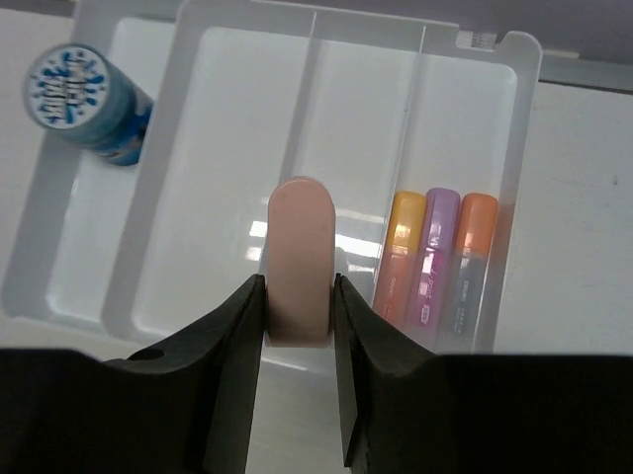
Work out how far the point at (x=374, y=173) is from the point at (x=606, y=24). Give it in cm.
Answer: 19.1 cm
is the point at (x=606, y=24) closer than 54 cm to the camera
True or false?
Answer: True
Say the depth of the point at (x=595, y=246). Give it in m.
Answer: 0.276 m
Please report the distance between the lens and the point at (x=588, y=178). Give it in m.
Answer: 0.282 m
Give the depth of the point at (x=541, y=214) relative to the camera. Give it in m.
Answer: 0.282 m
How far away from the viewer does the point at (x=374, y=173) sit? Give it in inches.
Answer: 11.7 in
